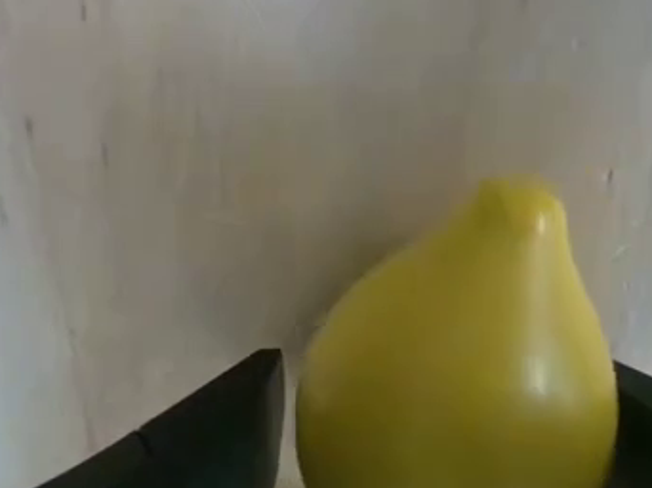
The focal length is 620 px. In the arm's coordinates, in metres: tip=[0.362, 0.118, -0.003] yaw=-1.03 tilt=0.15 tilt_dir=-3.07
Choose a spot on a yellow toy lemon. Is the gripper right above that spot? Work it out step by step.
Yellow toy lemon: pixel (456, 405)
Spot straight below the gripper: (446, 375)
Gap right in the image ~ 0.000 m
Gap up in the image ~ 0.017 m (measured parallel to the ground, though from here the point appears below the landing spot)
Image right, in the arm's axes = (cos(yaw), sin(yaw)) = (cos(-1.03), sin(-1.03)) = (0.515, -0.857)
Image up, in the arm's axes = (-sin(yaw), cos(yaw)) = (0.857, 0.515)
Move = gap right * image right + gap up * image up = 0.000 * (0.515, -0.857) + 0.017 * (0.857, 0.515) = (0.015, 0.009) m
Target = tip + move = (0.362, 0.118) + (0.015, 0.009) = (0.377, 0.127) m
Length of the move = sqrt(0.015**2 + 0.009**2) = 0.017 m
Lined up (within 0.02 m)? 0.017 < 0.02, so yes
